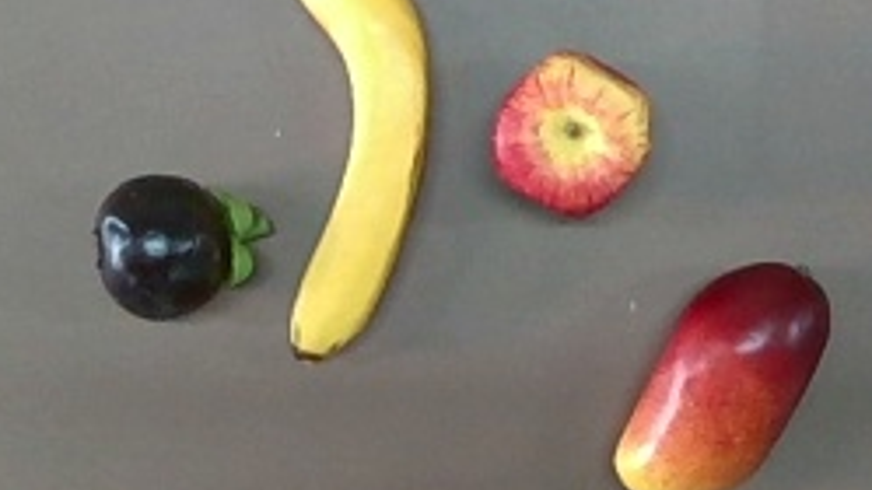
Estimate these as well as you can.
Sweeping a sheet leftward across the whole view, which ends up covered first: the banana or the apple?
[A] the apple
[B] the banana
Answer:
A
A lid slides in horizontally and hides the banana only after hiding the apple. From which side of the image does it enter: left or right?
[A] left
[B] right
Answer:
B
